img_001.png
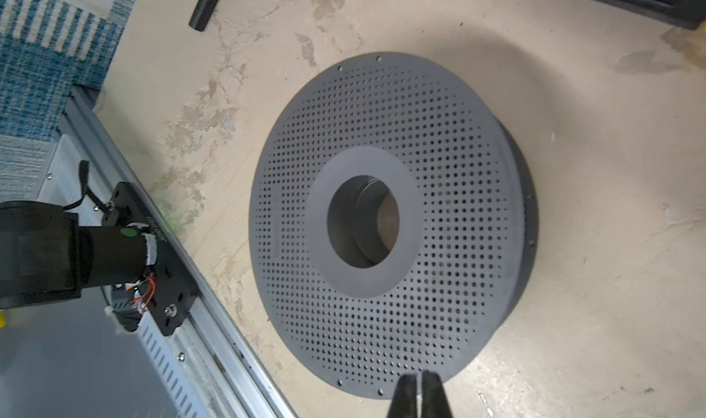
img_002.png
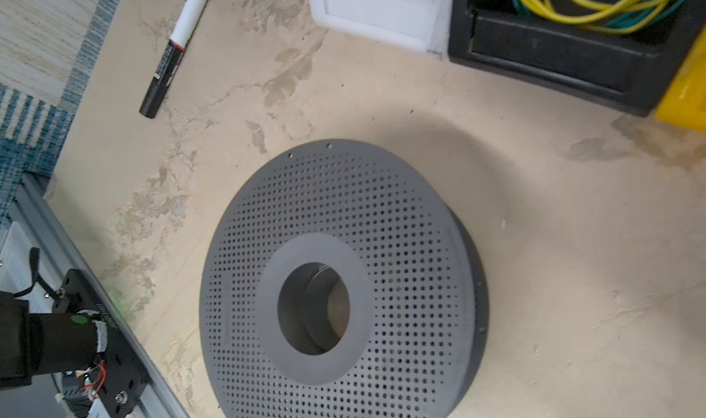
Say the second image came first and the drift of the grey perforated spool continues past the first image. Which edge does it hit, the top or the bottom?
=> The top
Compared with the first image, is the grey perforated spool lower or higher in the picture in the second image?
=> Lower
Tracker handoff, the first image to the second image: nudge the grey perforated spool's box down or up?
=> Down
